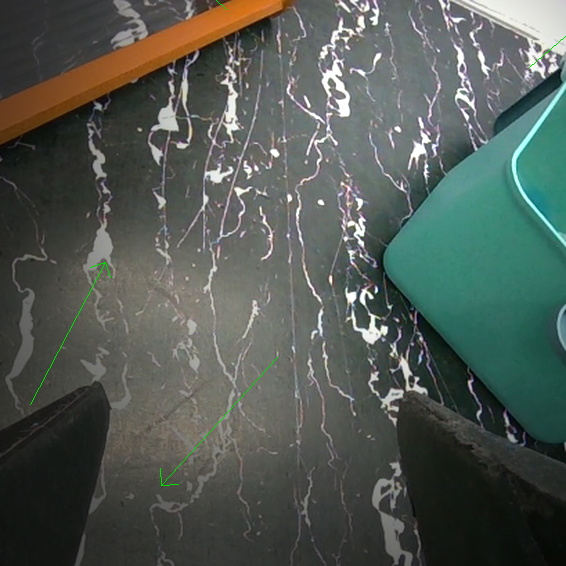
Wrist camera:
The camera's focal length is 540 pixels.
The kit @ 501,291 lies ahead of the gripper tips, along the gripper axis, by 16.2 cm.
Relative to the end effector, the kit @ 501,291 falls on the right.
